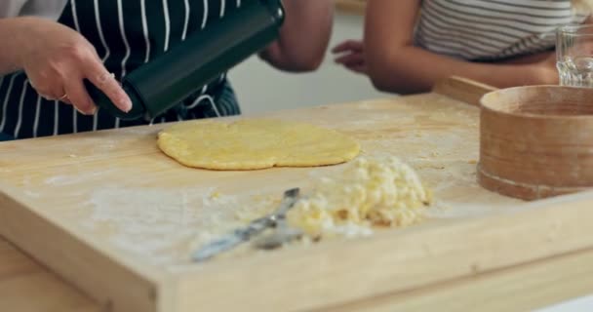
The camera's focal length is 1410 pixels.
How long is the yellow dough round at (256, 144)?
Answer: I'd guess 26 centimeters.
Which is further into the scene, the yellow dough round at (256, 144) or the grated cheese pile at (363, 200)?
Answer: The more distant is the yellow dough round.
